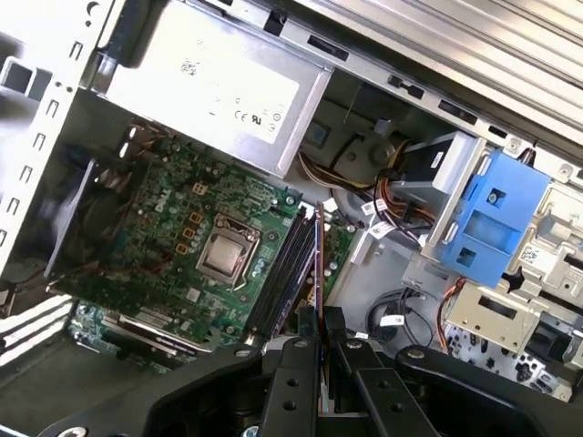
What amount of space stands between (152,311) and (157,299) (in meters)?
0.03

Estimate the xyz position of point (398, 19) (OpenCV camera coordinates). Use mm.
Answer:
(111, -212, 374)

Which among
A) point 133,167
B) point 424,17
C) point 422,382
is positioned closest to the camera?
point 422,382

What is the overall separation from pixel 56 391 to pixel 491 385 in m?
0.37

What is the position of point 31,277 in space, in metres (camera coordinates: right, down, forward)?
(-0.199, 0.042, 0.271)

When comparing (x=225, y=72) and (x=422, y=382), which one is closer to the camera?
(x=422, y=382)

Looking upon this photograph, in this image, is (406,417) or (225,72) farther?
(225,72)

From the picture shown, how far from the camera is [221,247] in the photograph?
0.38 m

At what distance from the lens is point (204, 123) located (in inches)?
9.30

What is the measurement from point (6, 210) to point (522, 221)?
0.33m

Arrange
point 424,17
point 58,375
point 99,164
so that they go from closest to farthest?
point 99,164
point 58,375
point 424,17

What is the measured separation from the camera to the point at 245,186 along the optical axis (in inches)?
15.04

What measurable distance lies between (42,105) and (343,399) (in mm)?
238

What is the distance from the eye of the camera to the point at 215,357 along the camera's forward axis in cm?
10.8

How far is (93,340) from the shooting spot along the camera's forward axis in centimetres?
39.6

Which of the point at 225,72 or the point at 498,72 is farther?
the point at 498,72

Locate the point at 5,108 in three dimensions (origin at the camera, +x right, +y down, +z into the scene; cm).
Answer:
(-30.2, -12.0, 37.6)

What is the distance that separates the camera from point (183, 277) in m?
0.39

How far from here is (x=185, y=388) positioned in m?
0.09

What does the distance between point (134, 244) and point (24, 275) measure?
13.0 centimetres

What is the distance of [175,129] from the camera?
0.24 meters

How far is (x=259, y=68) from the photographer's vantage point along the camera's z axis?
233 mm

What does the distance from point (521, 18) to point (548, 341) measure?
325mm
